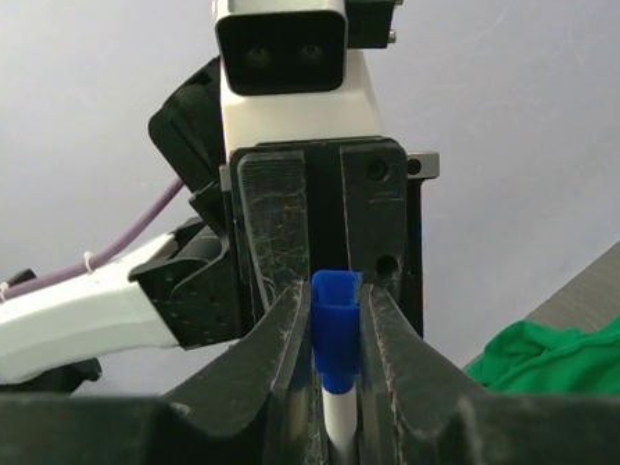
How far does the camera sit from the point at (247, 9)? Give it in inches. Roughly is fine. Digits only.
7
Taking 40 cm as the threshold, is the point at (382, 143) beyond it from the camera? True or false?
false
